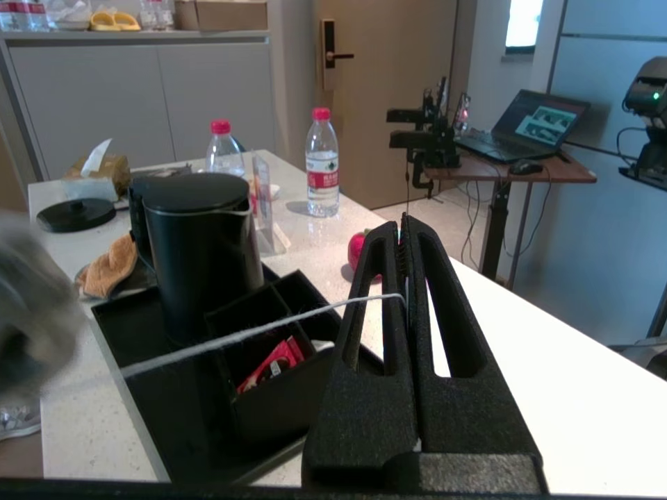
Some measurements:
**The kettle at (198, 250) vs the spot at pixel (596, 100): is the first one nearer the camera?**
yes

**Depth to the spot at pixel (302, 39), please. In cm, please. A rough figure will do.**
roughly 242 centimeters

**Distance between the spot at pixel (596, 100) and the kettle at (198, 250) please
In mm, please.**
roughly 1556 millimeters

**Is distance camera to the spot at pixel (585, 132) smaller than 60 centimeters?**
no

